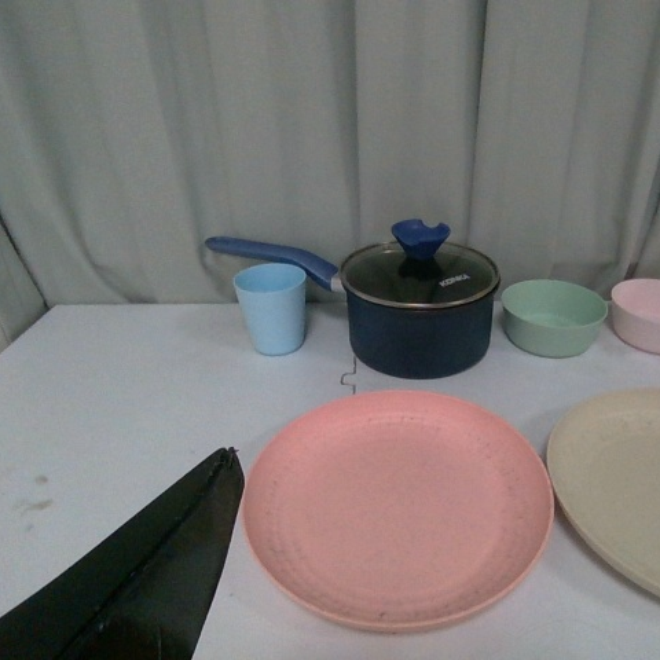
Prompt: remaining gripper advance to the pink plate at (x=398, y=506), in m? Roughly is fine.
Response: Roughly 0.22 m.

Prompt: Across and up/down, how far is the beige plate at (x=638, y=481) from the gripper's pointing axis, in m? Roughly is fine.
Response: Right: 0.18 m / down: 0.25 m.

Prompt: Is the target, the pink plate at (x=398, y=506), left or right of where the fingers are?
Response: Left.

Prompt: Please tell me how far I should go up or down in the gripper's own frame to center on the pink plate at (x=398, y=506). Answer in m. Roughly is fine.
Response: Down: 0.25 m.

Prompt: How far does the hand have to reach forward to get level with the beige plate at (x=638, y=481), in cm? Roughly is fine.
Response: Roughly 24 cm.

